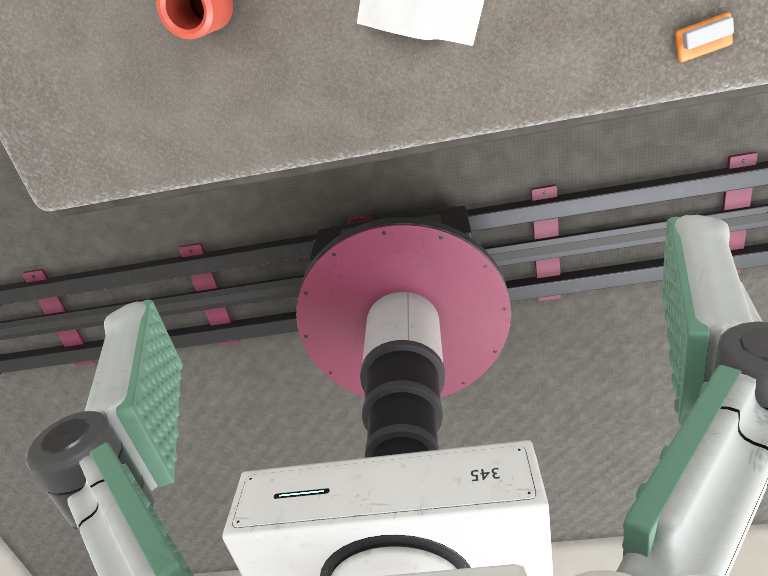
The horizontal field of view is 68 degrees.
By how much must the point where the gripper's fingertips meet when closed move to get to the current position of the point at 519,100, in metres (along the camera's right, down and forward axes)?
(0.121, -0.177, 0.368)

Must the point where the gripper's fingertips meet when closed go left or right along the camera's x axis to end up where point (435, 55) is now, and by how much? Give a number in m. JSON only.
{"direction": "right", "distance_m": 0.041}

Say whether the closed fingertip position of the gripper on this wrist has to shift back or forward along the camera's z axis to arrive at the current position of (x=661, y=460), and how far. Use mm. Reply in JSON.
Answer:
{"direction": "back", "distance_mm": 76}

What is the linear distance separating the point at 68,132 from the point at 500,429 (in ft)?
4.900

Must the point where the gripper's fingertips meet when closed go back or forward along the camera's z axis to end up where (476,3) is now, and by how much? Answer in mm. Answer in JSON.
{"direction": "forward", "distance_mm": 327}

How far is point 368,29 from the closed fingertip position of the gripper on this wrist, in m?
0.412

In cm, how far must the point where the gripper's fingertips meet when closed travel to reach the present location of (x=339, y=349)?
114.2

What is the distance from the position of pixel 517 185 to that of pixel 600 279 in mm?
328

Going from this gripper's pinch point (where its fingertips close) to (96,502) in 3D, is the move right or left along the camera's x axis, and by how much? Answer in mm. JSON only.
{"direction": "left", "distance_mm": 58}

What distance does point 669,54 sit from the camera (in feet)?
1.646

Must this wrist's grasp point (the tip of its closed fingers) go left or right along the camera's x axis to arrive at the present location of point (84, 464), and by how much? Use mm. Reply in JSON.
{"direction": "left", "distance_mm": 62}

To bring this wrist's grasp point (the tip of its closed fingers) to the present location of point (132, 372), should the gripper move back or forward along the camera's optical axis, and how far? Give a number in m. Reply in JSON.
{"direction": "back", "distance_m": 0.029}

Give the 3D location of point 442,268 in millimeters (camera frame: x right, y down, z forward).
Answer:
(121, -40, 1171)

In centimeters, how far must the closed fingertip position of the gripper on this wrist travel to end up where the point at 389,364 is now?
86.8

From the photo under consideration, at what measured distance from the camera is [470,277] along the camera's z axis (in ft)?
3.871

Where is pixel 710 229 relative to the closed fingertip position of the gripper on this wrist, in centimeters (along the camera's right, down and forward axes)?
(7.1, -1.6, -2.6)

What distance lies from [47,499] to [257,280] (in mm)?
1245

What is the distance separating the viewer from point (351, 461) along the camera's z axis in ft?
2.381

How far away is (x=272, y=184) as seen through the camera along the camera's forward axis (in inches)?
53.69

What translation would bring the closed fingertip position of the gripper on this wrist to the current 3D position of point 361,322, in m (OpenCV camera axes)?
(-0.055, 0.074, 1.089)
